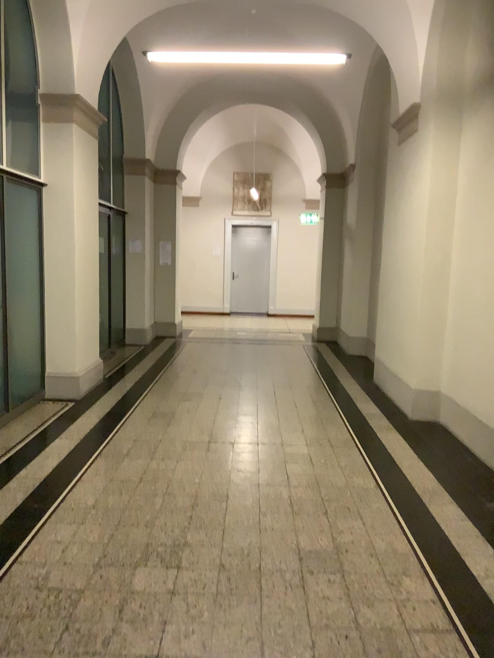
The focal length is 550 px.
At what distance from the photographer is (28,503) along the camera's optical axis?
331 centimetres

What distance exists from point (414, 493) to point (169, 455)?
1752mm

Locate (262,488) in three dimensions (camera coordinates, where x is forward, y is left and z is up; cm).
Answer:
(358, -11, -109)

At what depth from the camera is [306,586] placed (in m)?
2.56

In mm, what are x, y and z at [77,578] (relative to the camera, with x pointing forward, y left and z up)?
(2566, 787, -1197)

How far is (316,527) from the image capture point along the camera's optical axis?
10.2 ft

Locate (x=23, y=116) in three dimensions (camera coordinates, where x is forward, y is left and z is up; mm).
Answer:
(4891, 1979, 1833)

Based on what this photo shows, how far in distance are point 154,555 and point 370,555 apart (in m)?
1.11

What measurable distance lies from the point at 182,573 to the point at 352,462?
5.95 ft

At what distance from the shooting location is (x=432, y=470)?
157 inches

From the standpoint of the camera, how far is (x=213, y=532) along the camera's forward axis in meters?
3.02

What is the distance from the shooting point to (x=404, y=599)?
248 cm

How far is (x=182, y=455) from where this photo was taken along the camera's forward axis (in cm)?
412

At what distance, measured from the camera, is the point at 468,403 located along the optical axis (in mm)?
4625

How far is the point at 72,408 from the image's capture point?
4965 mm

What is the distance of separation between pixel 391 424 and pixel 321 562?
2.38 m

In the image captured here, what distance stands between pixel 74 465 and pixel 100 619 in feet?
5.65
